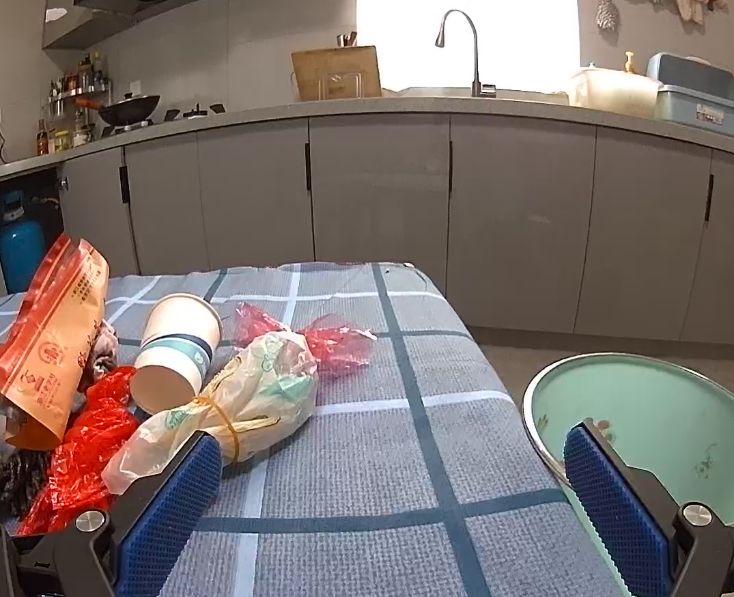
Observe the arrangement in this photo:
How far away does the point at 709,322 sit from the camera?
110.3 centimetres

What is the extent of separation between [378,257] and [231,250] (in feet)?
1.773

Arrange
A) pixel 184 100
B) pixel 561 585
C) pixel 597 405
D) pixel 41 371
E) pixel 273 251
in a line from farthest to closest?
pixel 184 100 → pixel 273 251 → pixel 597 405 → pixel 41 371 → pixel 561 585

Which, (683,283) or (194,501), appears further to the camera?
(683,283)

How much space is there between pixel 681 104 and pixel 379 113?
1086mm

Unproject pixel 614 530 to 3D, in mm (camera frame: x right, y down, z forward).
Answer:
(55, 52, 72)

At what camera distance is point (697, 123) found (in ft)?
3.519

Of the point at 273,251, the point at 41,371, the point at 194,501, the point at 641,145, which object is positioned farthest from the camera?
the point at 273,251

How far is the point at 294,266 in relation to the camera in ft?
1.871

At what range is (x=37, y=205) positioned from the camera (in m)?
1.553

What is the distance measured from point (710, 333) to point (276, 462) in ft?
5.024

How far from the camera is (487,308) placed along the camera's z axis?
4.289 feet

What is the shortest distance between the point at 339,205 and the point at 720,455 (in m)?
1.198

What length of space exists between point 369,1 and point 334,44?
10.04 inches

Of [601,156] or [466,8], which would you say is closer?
[601,156]

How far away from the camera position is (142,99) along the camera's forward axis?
63.23 inches

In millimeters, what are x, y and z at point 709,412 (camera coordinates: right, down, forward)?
(314, 103, 282)

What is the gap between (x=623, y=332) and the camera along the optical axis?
3.981 ft

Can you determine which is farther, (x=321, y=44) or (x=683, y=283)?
(x=321, y=44)

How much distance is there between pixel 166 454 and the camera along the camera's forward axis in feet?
0.608

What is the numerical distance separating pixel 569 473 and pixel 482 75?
5.845ft

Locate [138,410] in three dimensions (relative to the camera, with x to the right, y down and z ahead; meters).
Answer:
(-0.169, 0.081, 0.270)

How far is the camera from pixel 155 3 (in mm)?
1636
